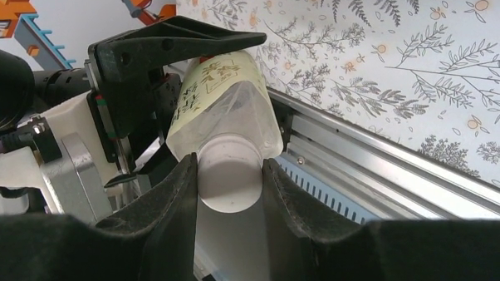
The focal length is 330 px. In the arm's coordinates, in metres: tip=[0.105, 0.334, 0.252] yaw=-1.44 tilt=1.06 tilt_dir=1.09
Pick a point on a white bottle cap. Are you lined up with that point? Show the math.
White bottle cap: at (229, 171)
Where the gripper would land, going straight down: (464, 90)
Error right in the picture ~ 0.010 m (measured in the arm's xy plane; from this camera angle, the point appears left of the landing spot)
Error up in the picture ~ 0.003 m
Picture right, in the arm's axes = (cos(yaw), sin(yaw)) = (cos(-1.44), sin(-1.44)) = (0.130, -0.991)
Picture up, in the arm's axes = (-sin(yaw), cos(yaw)) = (0.991, 0.130)
Move = error right * picture right + error up * picture up = 0.010 * (0.130, -0.991) + 0.003 * (0.991, 0.130) = (0.004, -0.010) m
New position = tip + move = (0.105, 0.334) + (0.004, -0.010) = (0.109, 0.324) m
Length of the move = sqrt(0.004**2 + (-0.010)**2) = 0.011 m
Lined up (within 0.02 m)? 0.011 < 0.02, so yes
